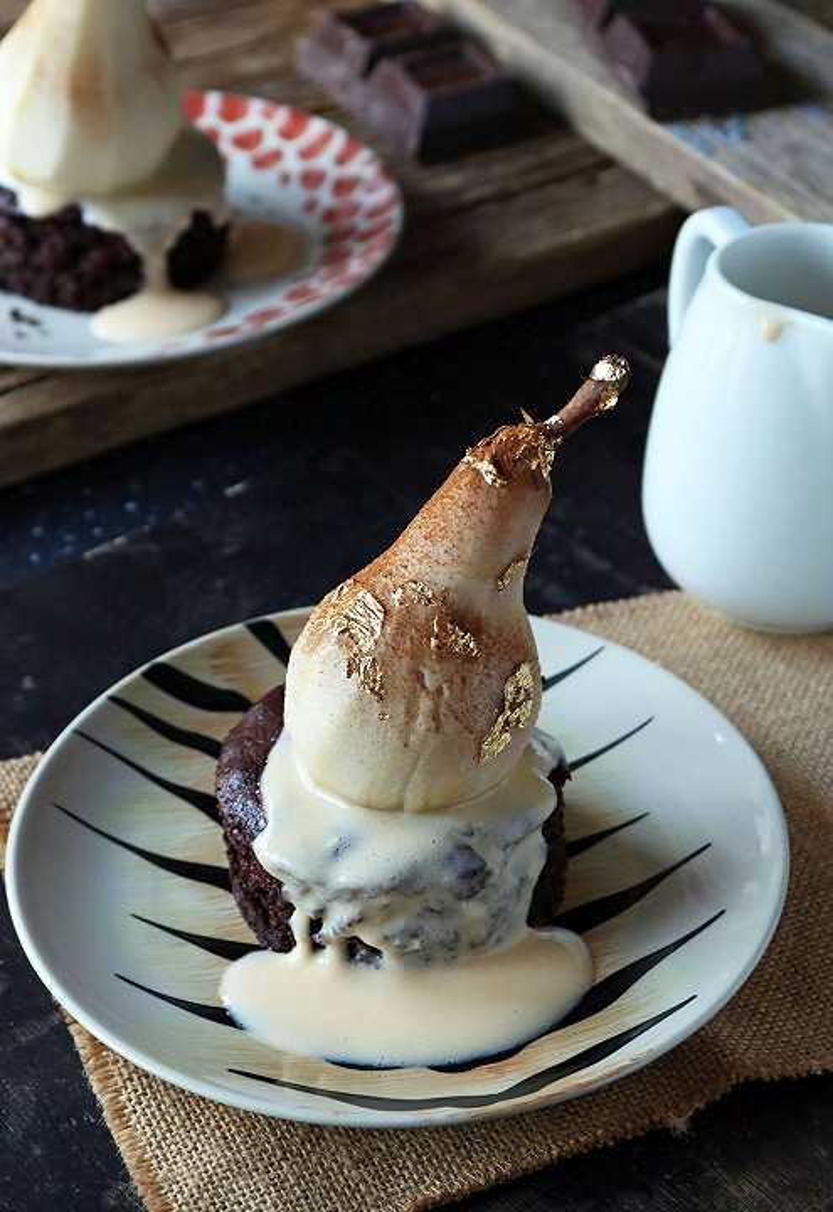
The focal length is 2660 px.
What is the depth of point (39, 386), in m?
0.798
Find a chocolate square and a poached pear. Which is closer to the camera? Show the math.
Chocolate square: at (441, 101), depth ~ 93.0 cm
Poached pear: at (438, 632), depth ~ 53.7 cm
Compare the depths: 53.7 < 93.0
Closer to the camera: poached pear
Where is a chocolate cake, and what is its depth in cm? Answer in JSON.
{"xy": [251, 822], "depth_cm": 55.9}
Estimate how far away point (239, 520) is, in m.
0.756
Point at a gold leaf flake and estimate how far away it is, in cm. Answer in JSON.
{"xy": [359, 633], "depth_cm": 54.0}
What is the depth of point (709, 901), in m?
0.568
